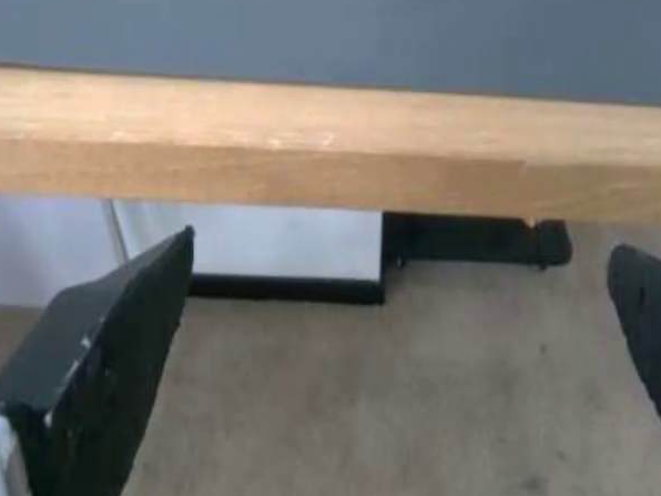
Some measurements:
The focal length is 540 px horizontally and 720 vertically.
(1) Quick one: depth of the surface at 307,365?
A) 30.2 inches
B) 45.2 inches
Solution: B) 45.2 inches
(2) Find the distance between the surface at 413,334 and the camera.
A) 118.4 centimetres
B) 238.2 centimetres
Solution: A) 118.4 centimetres
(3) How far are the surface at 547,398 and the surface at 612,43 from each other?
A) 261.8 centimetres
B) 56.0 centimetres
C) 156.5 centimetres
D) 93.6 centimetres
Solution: D) 93.6 centimetres
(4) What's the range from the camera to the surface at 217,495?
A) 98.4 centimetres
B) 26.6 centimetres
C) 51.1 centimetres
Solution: A) 98.4 centimetres
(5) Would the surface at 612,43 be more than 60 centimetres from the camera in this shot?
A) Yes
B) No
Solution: B) No
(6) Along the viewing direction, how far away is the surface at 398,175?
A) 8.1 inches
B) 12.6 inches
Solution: A) 8.1 inches
